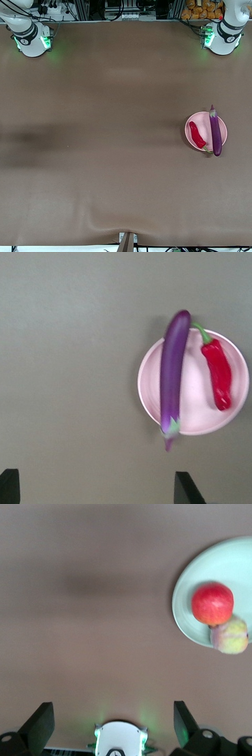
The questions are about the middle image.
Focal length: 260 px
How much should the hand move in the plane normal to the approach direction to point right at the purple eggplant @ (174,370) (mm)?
Approximately 111 mm right and 65 mm up.

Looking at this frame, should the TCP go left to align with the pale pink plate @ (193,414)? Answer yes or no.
No

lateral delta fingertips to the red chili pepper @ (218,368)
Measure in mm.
Roughly 192 mm right.

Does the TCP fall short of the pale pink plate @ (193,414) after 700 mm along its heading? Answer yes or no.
No

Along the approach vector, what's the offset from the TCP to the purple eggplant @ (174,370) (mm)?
It's 287 mm.

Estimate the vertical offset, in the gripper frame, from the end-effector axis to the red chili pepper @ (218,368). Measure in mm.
Shift 69 mm up to line up.

